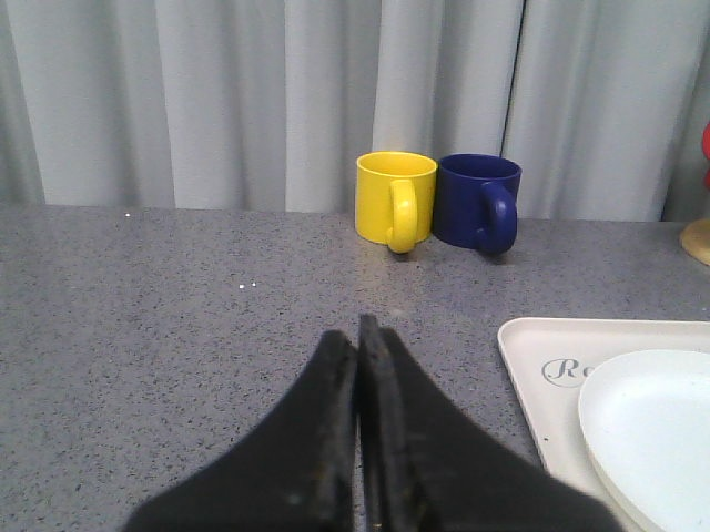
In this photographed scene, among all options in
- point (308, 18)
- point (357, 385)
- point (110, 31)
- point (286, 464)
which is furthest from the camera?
point (110, 31)

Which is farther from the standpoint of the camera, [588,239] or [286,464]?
[588,239]

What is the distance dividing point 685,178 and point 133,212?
668 millimetres

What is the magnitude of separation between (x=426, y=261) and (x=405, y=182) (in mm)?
85

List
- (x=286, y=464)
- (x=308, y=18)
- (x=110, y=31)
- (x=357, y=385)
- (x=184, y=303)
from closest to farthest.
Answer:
(x=286, y=464) < (x=357, y=385) < (x=184, y=303) < (x=308, y=18) < (x=110, y=31)

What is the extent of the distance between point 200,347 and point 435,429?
0.377m

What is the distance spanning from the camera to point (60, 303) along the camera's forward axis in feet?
1.575

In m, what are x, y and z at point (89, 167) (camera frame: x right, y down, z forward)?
(-0.323, -0.089, 0.664)

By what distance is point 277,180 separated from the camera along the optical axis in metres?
0.677

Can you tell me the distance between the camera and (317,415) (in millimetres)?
81

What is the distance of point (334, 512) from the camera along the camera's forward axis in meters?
0.061

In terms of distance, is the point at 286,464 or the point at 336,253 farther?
the point at 336,253

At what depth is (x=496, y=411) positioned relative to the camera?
1.209ft

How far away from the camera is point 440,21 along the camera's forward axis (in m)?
0.585

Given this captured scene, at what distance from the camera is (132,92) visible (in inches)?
25.34

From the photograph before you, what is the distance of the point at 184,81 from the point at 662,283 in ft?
1.774

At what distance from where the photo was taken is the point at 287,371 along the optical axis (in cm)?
40.0

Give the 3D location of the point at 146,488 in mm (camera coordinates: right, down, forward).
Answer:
(-117, 139, 308)

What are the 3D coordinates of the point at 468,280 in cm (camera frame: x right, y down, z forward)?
(11.0, 3.9, 52.9)

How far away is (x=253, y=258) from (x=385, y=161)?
191 millimetres

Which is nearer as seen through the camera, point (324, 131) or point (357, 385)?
point (357, 385)

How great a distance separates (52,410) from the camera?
36.1cm

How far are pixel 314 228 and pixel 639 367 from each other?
0.363 m
